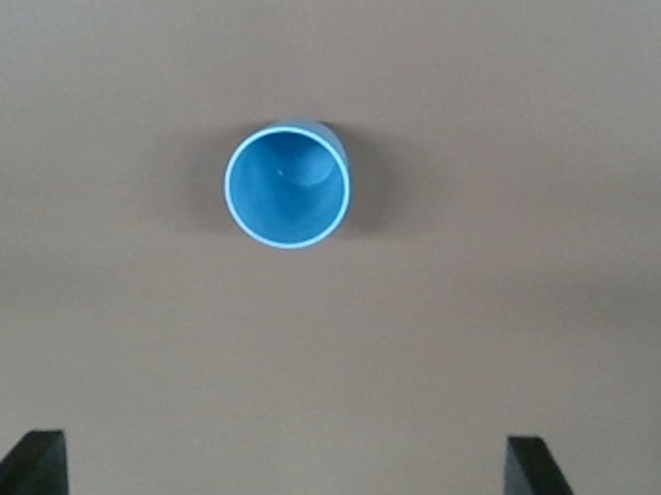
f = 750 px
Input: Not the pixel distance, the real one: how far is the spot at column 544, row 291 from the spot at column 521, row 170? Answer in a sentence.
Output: The distance of the spot at column 544, row 291 from the spot at column 521, row 170 is about 10.0 centimetres.
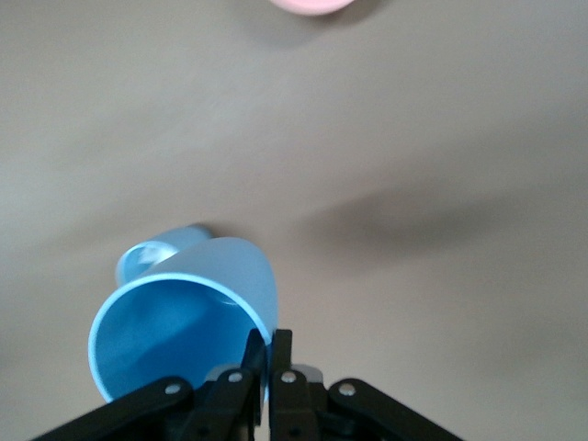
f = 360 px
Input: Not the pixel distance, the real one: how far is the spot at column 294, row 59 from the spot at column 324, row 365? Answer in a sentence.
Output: The distance of the spot at column 294, row 59 from the spot at column 324, row 365 is about 39.6 centimetres.
